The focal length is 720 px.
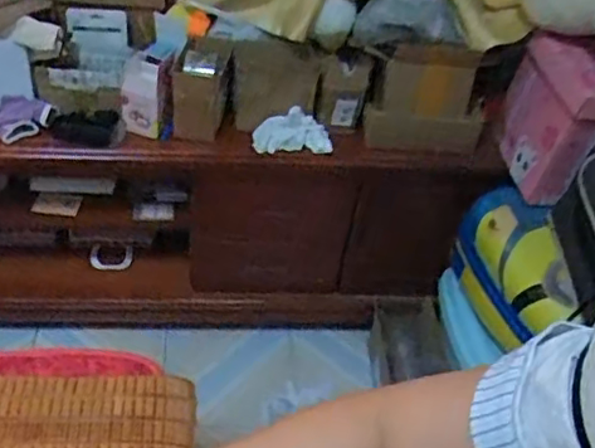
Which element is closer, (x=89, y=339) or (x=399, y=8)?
(x=399, y=8)

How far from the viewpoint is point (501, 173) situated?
157.3 cm

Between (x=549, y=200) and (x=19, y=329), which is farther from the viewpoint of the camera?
(x=19, y=329)

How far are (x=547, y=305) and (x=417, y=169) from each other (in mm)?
394

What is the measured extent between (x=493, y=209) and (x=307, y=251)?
42.7 centimetres

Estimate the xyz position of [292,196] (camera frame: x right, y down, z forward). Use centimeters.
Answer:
(-1.1, -5.7, 151.2)

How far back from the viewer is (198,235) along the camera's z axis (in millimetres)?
1609

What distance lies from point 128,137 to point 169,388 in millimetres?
514

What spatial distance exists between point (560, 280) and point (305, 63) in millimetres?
614

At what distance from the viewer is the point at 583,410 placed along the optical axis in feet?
0.98

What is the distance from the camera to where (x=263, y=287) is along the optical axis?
1718 mm

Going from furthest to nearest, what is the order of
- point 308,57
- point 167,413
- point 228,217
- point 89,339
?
point 89,339 → point 228,217 → point 308,57 → point 167,413

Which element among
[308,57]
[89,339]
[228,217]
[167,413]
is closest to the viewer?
[167,413]

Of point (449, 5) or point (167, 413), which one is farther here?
point (449, 5)

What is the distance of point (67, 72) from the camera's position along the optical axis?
128.8cm

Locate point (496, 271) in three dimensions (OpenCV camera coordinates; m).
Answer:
(0.374, 0.089, 1.381)

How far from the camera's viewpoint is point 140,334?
5.677 ft

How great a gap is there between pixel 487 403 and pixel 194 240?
1.32m

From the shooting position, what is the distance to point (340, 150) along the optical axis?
4.922 feet

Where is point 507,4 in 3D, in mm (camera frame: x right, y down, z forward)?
(460, -482, 1613)

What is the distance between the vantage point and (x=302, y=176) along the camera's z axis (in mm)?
1473

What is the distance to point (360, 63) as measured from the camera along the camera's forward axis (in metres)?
1.45

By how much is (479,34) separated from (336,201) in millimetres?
440
